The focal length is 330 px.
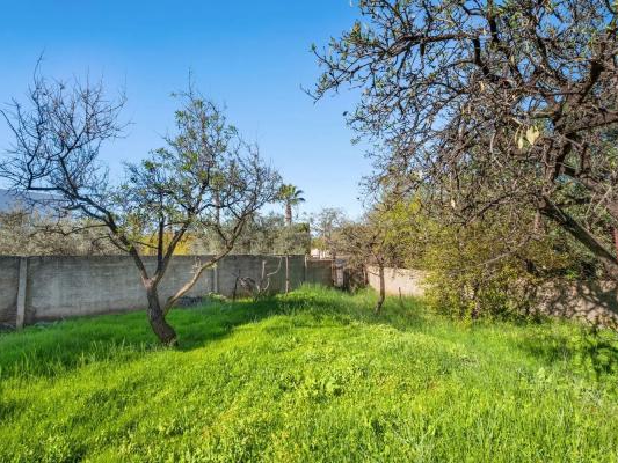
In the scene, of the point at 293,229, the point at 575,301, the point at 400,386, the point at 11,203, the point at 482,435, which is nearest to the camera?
the point at 482,435

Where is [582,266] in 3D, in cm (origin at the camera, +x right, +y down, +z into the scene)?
(608, 79, 745)

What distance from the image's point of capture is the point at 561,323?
7363 mm

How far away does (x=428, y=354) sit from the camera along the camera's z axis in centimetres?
501

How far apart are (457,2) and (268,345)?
16.5 feet

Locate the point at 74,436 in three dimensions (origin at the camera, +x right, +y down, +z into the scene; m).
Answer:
(-2.03, 1.78, 2.90)

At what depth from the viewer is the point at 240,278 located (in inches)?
447

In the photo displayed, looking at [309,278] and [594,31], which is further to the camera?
[309,278]

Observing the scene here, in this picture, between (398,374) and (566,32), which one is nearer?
(566,32)

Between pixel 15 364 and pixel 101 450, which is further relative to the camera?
pixel 15 364

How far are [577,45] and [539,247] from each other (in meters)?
5.00

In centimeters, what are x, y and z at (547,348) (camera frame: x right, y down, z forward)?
(423, 209, 594)

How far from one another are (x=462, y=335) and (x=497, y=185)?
166 inches

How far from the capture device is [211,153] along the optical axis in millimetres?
5955

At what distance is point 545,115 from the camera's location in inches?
130

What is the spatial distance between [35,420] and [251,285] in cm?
882

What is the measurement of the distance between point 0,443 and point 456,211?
15.6 ft

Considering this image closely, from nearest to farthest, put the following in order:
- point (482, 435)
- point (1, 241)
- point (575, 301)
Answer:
point (482, 435) < point (575, 301) < point (1, 241)

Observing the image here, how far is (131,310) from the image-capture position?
9640 mm

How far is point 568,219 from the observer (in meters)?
3.72

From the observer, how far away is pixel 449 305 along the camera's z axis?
859 centimetres

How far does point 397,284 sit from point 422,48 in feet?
36.7

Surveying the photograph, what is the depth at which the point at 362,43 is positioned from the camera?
3.48 m
